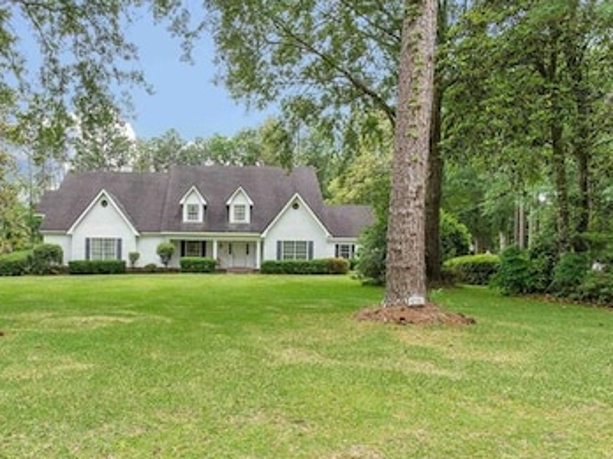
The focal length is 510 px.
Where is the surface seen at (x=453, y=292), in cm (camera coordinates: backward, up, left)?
(-1471, -176, -384)

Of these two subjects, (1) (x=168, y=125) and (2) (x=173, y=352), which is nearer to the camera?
(2) (x=173, y=352)

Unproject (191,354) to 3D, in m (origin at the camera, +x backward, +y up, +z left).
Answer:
(-5.46, -1.39, 1.29)

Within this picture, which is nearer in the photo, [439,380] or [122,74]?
[439,380]

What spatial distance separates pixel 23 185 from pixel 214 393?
86.8 ft

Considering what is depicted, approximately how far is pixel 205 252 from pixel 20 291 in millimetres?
16096

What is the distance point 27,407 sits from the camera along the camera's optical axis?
11.3 ft

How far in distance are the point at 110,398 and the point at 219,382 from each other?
38.9 inches

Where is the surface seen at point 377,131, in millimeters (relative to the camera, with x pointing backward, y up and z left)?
(-17270, 3114, -2124)

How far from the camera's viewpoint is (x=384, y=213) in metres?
18.5

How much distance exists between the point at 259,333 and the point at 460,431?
387 centimetres

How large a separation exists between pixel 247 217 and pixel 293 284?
11828mm

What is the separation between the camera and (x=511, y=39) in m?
12.3

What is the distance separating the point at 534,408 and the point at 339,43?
12.8 meters

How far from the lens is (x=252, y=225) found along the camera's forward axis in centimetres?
2890

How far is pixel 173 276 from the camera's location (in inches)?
841

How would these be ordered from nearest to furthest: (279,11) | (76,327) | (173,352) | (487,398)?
(487,398)
(173,352)
(76,327)
(279,11)

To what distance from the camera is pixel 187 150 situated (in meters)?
49.7

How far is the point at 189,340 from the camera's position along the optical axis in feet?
20.7

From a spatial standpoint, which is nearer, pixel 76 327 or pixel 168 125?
pixel 76 327

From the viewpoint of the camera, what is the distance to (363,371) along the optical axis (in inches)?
199

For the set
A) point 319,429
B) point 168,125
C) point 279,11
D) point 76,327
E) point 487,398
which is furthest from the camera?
point 168,125

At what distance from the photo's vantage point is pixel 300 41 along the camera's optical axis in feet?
48.8
